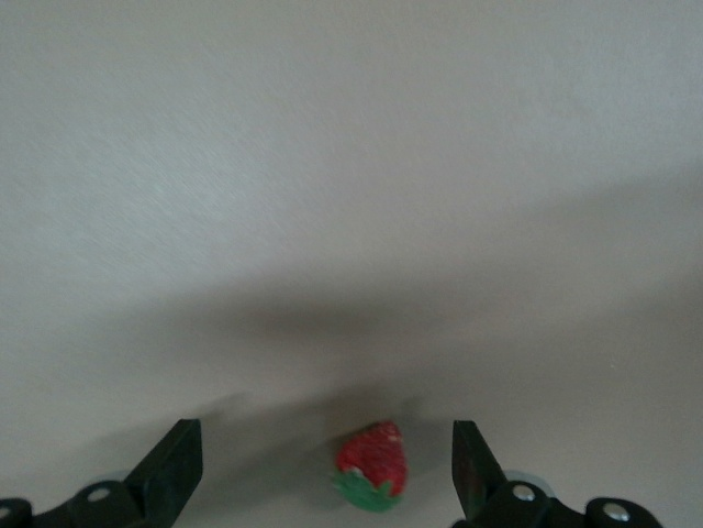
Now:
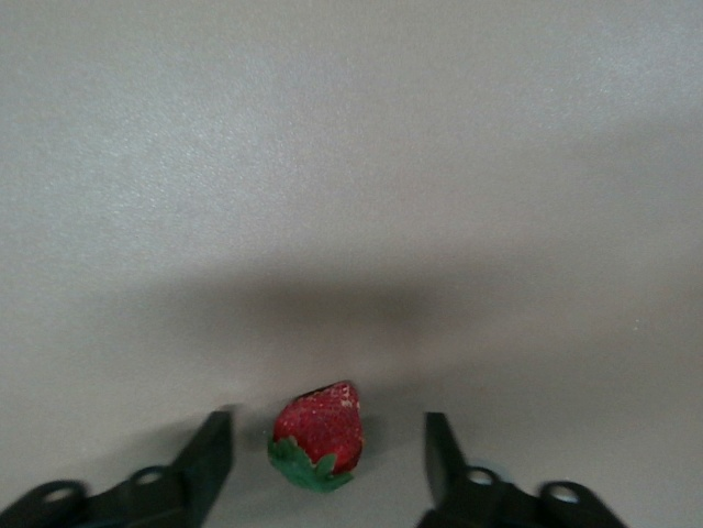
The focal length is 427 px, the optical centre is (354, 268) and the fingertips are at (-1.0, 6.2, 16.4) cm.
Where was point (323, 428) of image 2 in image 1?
[379, 459]
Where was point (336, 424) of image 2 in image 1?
[388, 455]
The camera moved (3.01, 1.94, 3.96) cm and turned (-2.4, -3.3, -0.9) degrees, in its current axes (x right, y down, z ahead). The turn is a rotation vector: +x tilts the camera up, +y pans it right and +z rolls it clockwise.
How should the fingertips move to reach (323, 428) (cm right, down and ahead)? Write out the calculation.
Match in image 1: (379, 459)
Lens distortion: small
Corrected for the turn = (379, 459) rotated by (2.4, 3.3, 0.9) degrees = (400, 439)
Parallax in x = 400 - 323 = 77 px
Pixels from centre = 400 - 354 = 46 px
Depth = (focal length · move right - pixels from centre · move ahead) / parallax = (427 · 3.01 - 46 · 3.96) / 77 = (1285.27 - 182.16) / 77 = 1103.11 / 77 = 14.3 cm
Right of the camera = (x - centre x) · depth / focal length = (323 - 354) · 14.3 / 427 = -1.0 cm
Down from the camera = (y - centre y) · depth / focal length = (428 - 268) · 14.3 / 427 = 5.4 cm
From the fingertips = (right, down, depth) - fingertips = (-1.0, 5.4, 14.3) - (-1.0, 6.2, 16.4) = (0.0, -0.8, -2.1) cm
Between the fingers? maybe
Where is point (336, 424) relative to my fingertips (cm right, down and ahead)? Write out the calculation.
Match in image 1: (388, 455)
Lens distortion: small
Corrected for the turn = (388, 455) rotated by (2.4, 3.3, 0.9) degrees = (409, 436)
Parallax in x = 409 - 336 = 73 px
Pixels from centre = 409 - 354 = 55 px
Depth = (focal length · move right - pixels from centre · move ahead) / parallax = (427 · 3.01 - 55 · 3.96) / 73 = (1285.27 - 217.8) / 73 = 1067.47 / 73 = 14.6 cm
Right of the camera = (x - centre x) · depth / focal length = (336 - 354) · 14.6 / 427 = -0.6 cm
Down from the camera = (y - centre y) · depth / focal length = (424 - 268) · 14.6 / 427 = 5.3 cm
From the fingertips = (right, down, depth) - fingertips = (-0.6, 5.3, 14.6) - (-1.0, 6.2, 16.4) = (0.4, -0.9, -1.8) cm
Between the fingers? maybe
